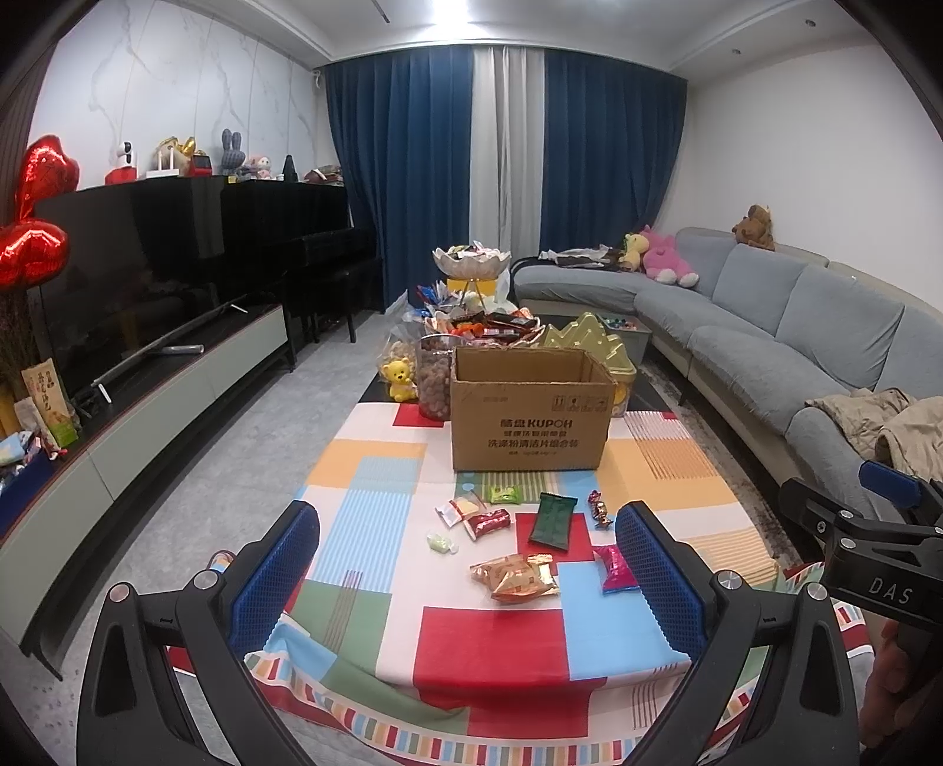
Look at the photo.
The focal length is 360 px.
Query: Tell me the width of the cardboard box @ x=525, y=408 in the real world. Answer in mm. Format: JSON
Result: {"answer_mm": 229}
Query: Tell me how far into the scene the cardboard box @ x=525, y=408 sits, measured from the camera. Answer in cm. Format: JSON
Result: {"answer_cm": 49.3}
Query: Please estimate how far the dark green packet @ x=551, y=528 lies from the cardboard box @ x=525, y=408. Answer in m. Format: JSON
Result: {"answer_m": 0.166}
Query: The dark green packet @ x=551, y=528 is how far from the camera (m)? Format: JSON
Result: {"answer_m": 0.440}
